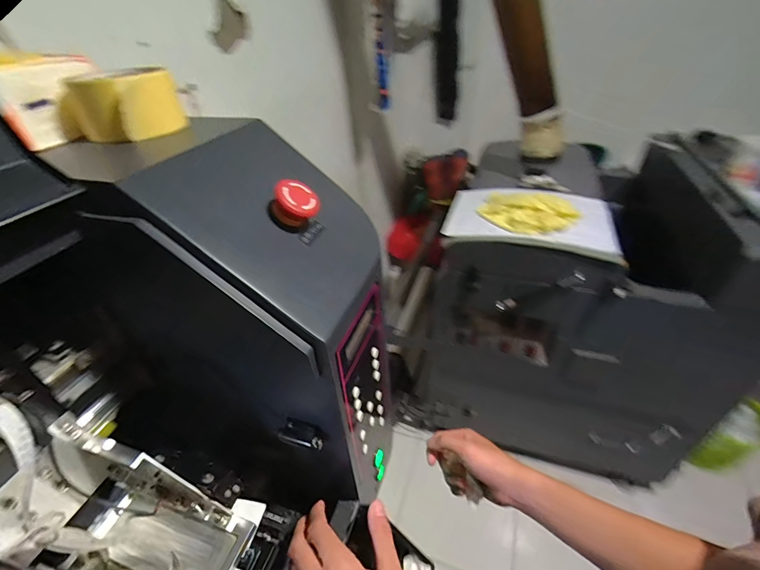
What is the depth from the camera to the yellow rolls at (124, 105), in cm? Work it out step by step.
Edge pixels: (60, 119), (181, 102)
Actual span across the view ≈ 11.2 cm
Apparent span = sqrt((181 - 60)^2 + (119 - 102)^2) = 122 px
Focal length ≈ 360 px
Distance from the camera = focal length * actual span / apparent span = 360 * 11.2 / 122 = 33.0 cm
